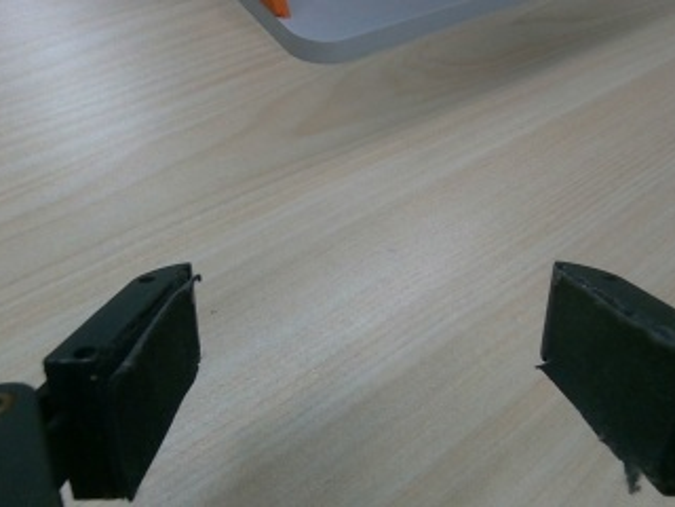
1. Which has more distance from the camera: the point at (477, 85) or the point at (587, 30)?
The point at (587, 30)
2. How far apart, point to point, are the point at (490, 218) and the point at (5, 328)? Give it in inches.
Approximately 6.9 in
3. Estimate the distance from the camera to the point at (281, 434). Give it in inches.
Approximately 5.2 in
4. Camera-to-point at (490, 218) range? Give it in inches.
Approximately 7.2 in
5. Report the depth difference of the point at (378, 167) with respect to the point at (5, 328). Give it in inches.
Approximately 2.0 in
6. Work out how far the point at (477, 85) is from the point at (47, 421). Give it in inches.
Approximately 9.0 in
